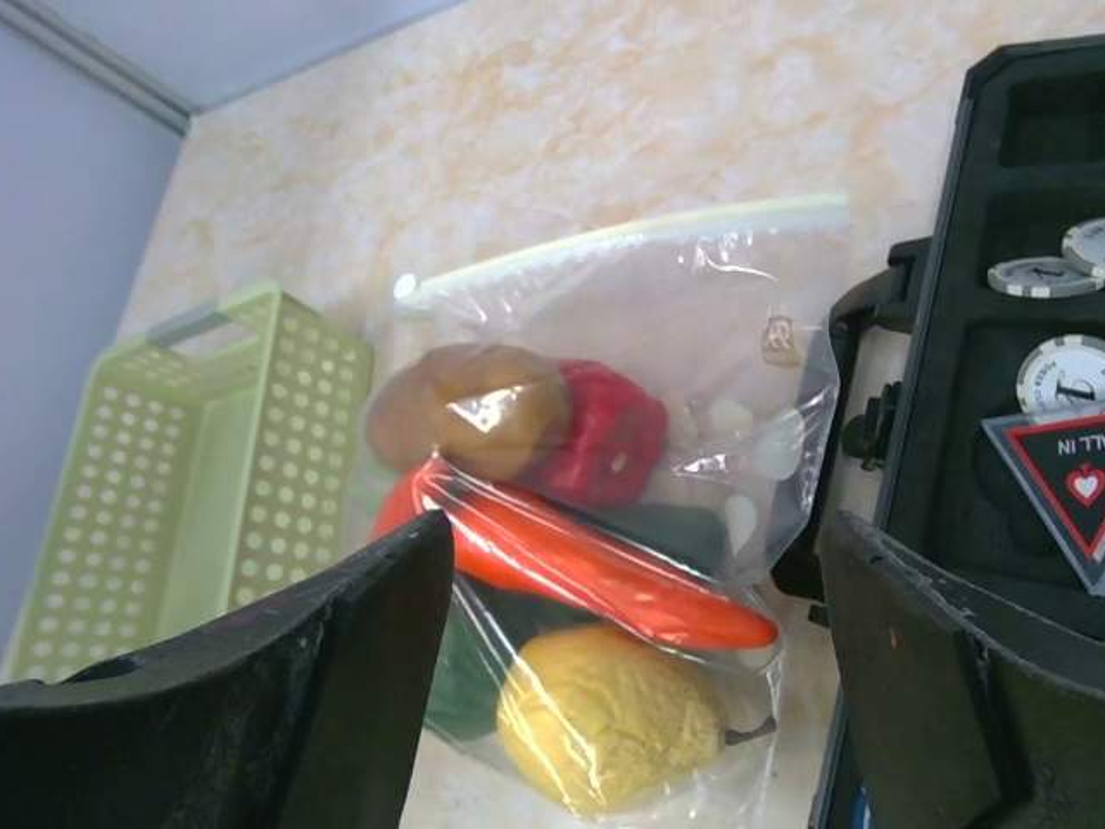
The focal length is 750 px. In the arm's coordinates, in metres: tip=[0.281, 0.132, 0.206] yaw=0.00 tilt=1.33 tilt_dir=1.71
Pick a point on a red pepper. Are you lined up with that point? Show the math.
Red pepper: pixel (593, 474)
Where the gripper would land if lowered straight down: (872, 639)
Error right in the picture: about -0.092 m
Error up in the picture: about 0.065 m
Picture right, in the arm's axes = (cos(yaw), sin(yaw)) = (cos(0.00), sin(0.00)) = (1.000, 0.000)
Picture up, in the arm's axes = (-sin(yaw), cos(yaw)) = (0.000, 1.000)
Move = error right * picture right + error up * picture up = -0.092 * (1.000, 0.000) + 0.065 * (0.000, 1.000) = (-0.092, 0.065) m
Goal = tip + move = (0.281, 0.132) + (-0.092, 0.065) = (0.189, 0.197) m
Distance to move = sqrt((-0.092)^2 + 0.065^2) = 0.113 m
Lined up (within 0.02 m)? 0.113 >= 0.02, so no
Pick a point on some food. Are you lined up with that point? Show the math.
Food: pixel (612, 717)
Where the gripper would land if lowered straight down: (872, 639)
Error right in the picture: about -0.075 m
Error up in the picture: about -0.031 m
Picture right, in the arm's axes = (cos(yaw), sin(yaw)) = (cos(0.00), sin(0.00)) = (1.000, 0.000)
Picture up, in the arm's axes = (-sin(yaw), cos(yaw)) = (0.000, 1.000)
Move = error right * picture right + error up * picture up = -0.075 * (1.000, 0.000) + (-0.031) * (0.000, 1.000) = (-0.075, -0.031) m
Goal = tip + move = (0.281, 0.132) + (-0.075, -0.031) = (0.206, 0.101) m
Distance to move = sqrt((-0.075)^2 + (-0.031)^2) = 0.081 m
Lined up (within 0.02 m)? 0.081 >= 0.02, so no
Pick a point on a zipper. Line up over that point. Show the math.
Zipper: pixel (739, 215)
Where the gripper would land if lowered straight down: (872, 639)
Error right in the picture: about -0.015 m
Error up in the picture: about 0.158 m
Picture right, in the arm's axes = (cos(yaw), sin(yaw)) = (cos(0.00), sin(0.00)) = (1.000, 0.000)
Picture up, in the arm's axes = (-sin(yaw), cos(yaw)) = (0.000, 1.000)
Move = error right * picture right + error up * picture up = -0.015 * (1.000, 0.000) + 0.158 * (0.000, 1.000) = (-0.015, 0.158) m
Goal = tip + move = (0.281, 0.132) + (-0.015, 0.158) = (0.266, 0.290) m
Distance to move = sqrt((-0.015)^2 + 0.158^2) = 0.159 m
Lined up before the move (within 0.02 m)? 0.159 >= 0.02, so no
